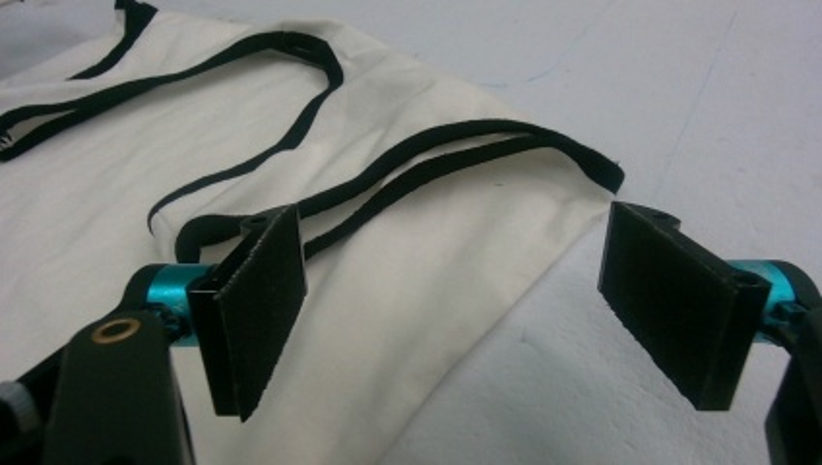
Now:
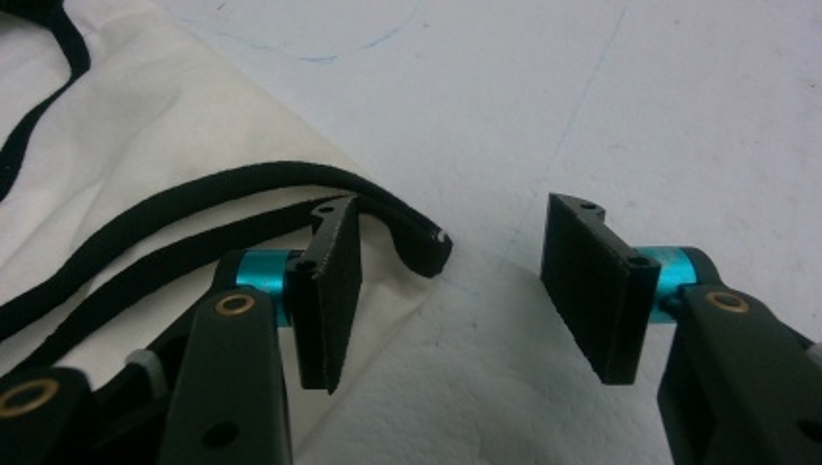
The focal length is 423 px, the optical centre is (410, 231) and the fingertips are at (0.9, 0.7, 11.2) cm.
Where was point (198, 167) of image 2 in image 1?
[454, 116]
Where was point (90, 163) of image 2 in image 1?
[356, 129]
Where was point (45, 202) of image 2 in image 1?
[325, 148]
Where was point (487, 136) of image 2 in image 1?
[626, 131]
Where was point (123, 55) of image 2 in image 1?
[381, 66]
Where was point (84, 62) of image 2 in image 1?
[340, 77]
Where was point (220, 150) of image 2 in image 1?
[467, 109]
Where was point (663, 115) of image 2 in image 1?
[754, 123]
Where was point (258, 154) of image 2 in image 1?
[491, 114]
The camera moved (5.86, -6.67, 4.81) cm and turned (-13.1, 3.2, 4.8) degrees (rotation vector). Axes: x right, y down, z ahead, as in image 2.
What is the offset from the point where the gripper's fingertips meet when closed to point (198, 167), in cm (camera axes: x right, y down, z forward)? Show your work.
Match in image 1: (454, 116)
Lens distortion: small
Corrected for the turn = (454, 116) rotated by (13.1, -3.2, -4.8) degrees = (418, 1)
Parallax in x = 418 - 198 = 220 px
Pixels from centre = 418 - 410 = 8 px
Depth = (focal length × move right - pixels from centre × move ahead) / parallax = (423 × 5.86 - 8 × 4.81) / 220 = (2478.78 - 38.48) / 220 = 2440.3 / 220 = 11.1 cm
Right of the camera = (x - centre x) × depth / focal length = (198 - 410) × 11.1 / 423 = -5.6 cm
Down from the camera = (y - centre y) × depth / focal length = (167 - 231) × 11.1 / 423 = -1.7 cm
From the fingertips = (right, down, depth) - fingertips = (-5.6, -1.7, 11.1) - (0.9, 0.7, 11.2) = (-6.5, -2.4, -0.1) cm
Between the fingers? no
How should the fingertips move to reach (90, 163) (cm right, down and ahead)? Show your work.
Match in image 1: (356, 129)
Lens distortion: small
Corrected for the turn = (356, 129) rotated by (13.1, -3.2, -4.8) degrees = (312, 24)
Parallax in x = 312 - 90 = 222 px
Pixels from centre = 312 - 410 = -98 px
Depth = (focal length × move right - pixels from centre × move ahead) / parallax = (423 × 5.86 - (-98) × 4.81) / 222 = (2478.78 - (-471.38)) / 222 = 2950.16 / 222 = 13.3 cm
Right of the camera ≈ -10.2 cm
Down from the camera ≈ -2.2 cm
From the fingertips = (right, down, depth) - fingertips = (-10.2, -2.2, 13.3) - (0.9, 0.7, 11.2) = (-11.1, -2.9, 2.1) cm
Between the fingers? no
